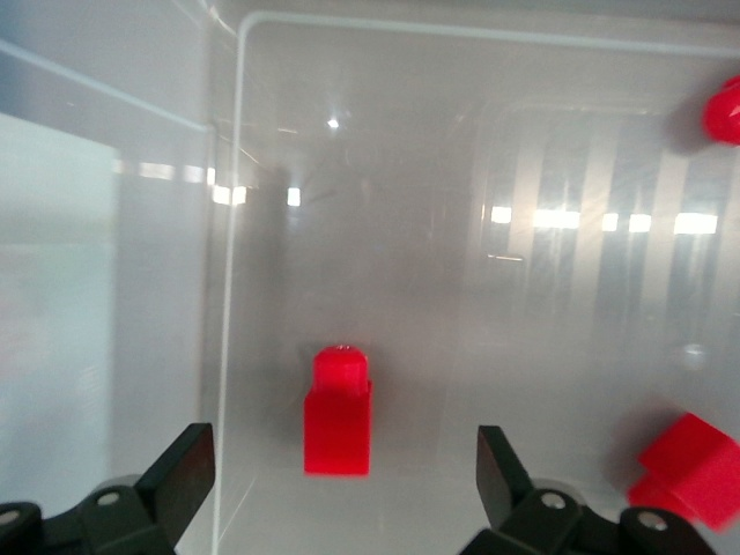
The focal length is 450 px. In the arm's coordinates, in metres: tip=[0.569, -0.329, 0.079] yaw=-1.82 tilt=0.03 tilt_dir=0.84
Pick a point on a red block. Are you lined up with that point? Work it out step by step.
Red block: at (338, 404)
Spot straight below the gripper: (353, 412)
Error right in the image ≈ -0.007 m
Error up in the image ≈ 0.003 m
Image right, in the arm's axes = (cos(yaw), sin(yaw)) = (cos(-1.82), sin(-1.82)) = (-0.247, -0.969)
Image up, in the arm's axes = (-sin(yaw), cos(yaw)) = (0.969, -0.247)
Move = error right · image right + error up · image up = -0.007 · (-0.247, -0.969) + 0.003 · (0.969, -0.247) = (0.005, 0.006) m
Target = tip + move = (0.569, -0.329) + (0.005, 0.006) = (0.574, -0.323) m
Distance to move = √(0.005² + 0.006²) = 0.008 m
Lined up (within 0.02 m)? 0.008 < 0.02, so yes
